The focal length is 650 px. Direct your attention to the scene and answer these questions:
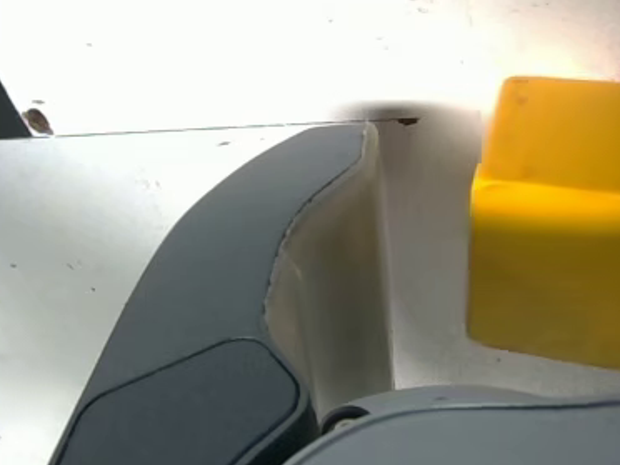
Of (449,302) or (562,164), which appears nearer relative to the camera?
(562,164)

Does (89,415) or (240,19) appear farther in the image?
(240,19)

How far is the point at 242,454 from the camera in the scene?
0.216 feet

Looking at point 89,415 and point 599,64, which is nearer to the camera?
point 89,415

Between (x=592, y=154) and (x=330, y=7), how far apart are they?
0.065 m

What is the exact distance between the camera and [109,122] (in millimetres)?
184

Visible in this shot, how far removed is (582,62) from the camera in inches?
4.92

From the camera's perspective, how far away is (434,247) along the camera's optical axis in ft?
0.554

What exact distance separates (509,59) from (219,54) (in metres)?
0.068

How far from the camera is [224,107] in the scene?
0.543 feet

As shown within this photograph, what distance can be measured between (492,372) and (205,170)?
0.100 metres

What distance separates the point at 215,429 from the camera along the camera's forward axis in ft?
0.225

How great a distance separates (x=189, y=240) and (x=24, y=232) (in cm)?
15.7

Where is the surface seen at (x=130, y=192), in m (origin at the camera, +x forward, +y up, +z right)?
(0.198, 0.012, -0.053)

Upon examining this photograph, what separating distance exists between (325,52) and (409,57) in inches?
0.76

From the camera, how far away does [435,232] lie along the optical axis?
0.166 meters

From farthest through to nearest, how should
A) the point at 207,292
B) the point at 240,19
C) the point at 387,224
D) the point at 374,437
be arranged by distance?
the point at 387,224, the point at 240,19, the point at 207,292, the point at 374,437

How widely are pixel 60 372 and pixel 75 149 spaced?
0.410 feet

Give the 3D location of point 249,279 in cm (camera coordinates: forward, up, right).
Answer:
(8.5, -0.6, -0.8)

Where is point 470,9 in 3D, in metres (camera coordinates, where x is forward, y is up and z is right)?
(0.127, 0.045, 0.033)

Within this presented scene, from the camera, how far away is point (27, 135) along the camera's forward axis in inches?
7.85

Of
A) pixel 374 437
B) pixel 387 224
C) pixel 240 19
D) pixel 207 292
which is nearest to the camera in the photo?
pixel 374 437

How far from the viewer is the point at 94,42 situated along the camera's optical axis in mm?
168
